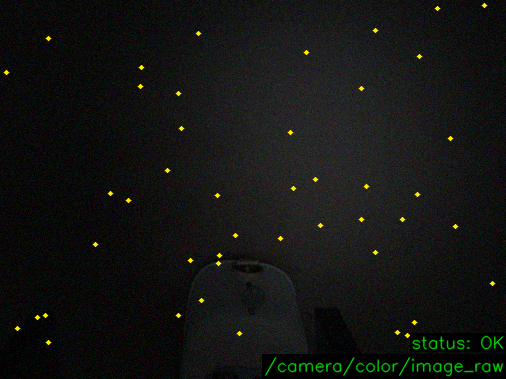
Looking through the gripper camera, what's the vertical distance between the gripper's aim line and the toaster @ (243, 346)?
17.9 cm down
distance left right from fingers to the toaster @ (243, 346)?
3.9 cm to the right
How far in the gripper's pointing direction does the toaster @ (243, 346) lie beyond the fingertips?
30.5 cm
